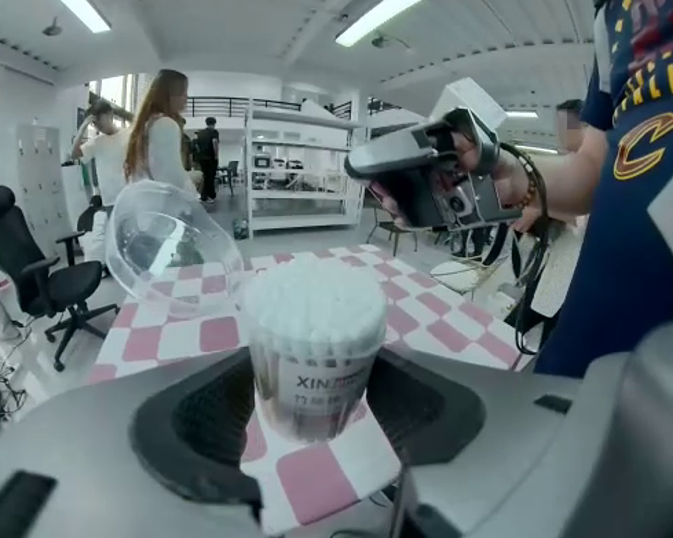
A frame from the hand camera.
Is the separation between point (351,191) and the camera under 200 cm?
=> no
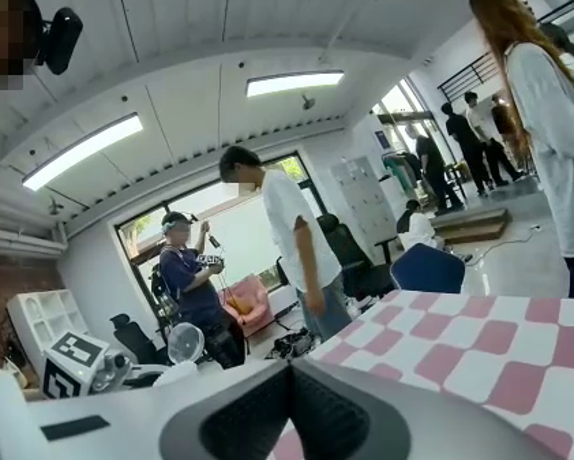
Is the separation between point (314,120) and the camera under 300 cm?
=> no
